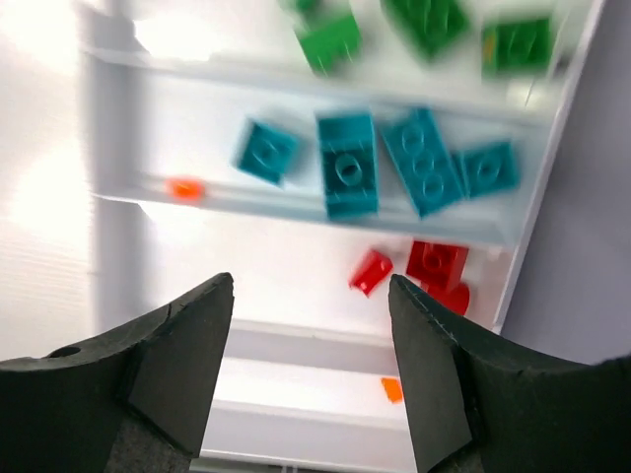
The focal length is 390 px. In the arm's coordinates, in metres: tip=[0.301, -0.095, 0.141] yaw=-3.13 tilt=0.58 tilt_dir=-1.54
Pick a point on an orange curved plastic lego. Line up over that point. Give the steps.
Orange curved plastic lego: pixel (184, 189)
Spot straight below the gripper: (318, 216)
Gap right in the image ≈ -0.088 m
Gap up in the image ≈ 0.016 m
Image right, in the arm's axes = (cos(yaw), sin(yaw)) = (cos(-3.13), sin(-3.13)) = (-1.000, -0.012)
Image up, in the arm's axes = (-sin(yaw), cos(yaw)) = (0.012, -1.000)
Move = gap right × image right + gap up × image up = -0.088 × (-1.000, -0.012) + 0.016 × (0.012, -1.000) = (0.088, -0.015) m
Target = tip + move = (0.301, -0.095) + (0.088, -0.015) = (0.389, -0.110) m
Distance to move = √(0.088² + (-0.015)²) = 0.089 m
Lined up to begin with (within 0.02 m)? 0.089 ≥ 0.02, so no
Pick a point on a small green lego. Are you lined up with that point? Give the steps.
Small green lego: pixel (516, 46)
Spot straight below the gripper: (318, 216)
Gap right in the image ≈ 0.111 m
Gap up in the image ≈ 0.100 m
Image right, in the arm's axes = (cos(yaw), sin(yaw)) = (cos(-3.13), sin(-3.13)) = (-1.000, -0.012)
Image up, in the arm's axes = (-sin(yaw), cos(yaw)) = (0.012, -1.000)
Move = gap right × image right + gap up × image up = 0.111 × (-1.000, -0.012) + 0.100 × (0.012, -1.000) = (-0.110, -0.101) m
Target = tip + move = (0.301, -0.095) + (-0.110, -0.101) = (0.191, -0.196) m
Distance to move = √((-0.110)² + (-0.101)²) = 0.149 m
Lined up (within 0.02 m)? 0.149 ≥ 0.02, so no
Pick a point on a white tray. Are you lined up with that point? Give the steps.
White tray: pixel (301, 399)
Spot straight below the gripper: (318, 216)
Gap right in the image ≈ -0.015 m
Gap up in the image ≈ -0.162 m
Image right, in the arm's axes = (cos(yaw), sin(yaw)) = (cos(-3.13), sin(-3.13)) = (-1.000, -0.012)
Image up, in the arm's axes = (-sin(yaw), cos(yaw)) = (0.012, -1.000)
Move = gap right × image right + gap up × image up = -0.015 × (-1.000, -0.012) + (-0.162) × (0.012, -1.000) = (0.013, 0.162) m
Target = tip + move = (0.301, -0.095) + (0.013, 0.162) = (0.314, 0.067) m
Distance to move = √(0.013² + 0.162²) = 0.163 m
Lined up (within 0.02 m)? 0.163 ≥ 0.02, so no
